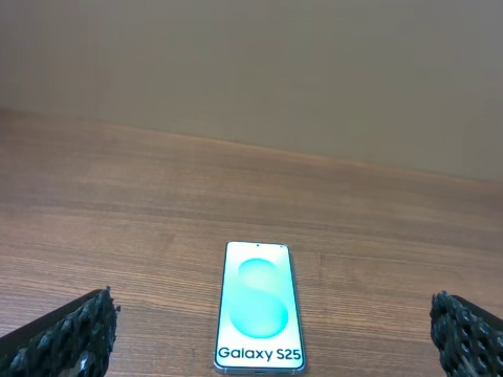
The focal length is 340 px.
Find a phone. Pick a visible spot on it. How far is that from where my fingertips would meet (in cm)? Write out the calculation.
Where the fingertips would meet: pixel (277, 309), depth ~ 9.5 cm
Phone: pixel (260, 336), depth ~ 27.5 cm
Ahead = object depth - fingertip depth = 27.5 - 9.5 = 18.0 cm
Right of the fingertips ~ -1.6 cm
Down from the fingertips ~ 8.6 cm
Straight-line distance = sqrt(ahead**2 + right**2 + down**2) = sqrt(18.0**2 + (-1.6)**2 + 8.6**2) = 20.0 cm
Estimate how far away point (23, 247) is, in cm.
32.4
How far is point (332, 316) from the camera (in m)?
0.31
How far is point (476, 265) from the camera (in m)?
0.42
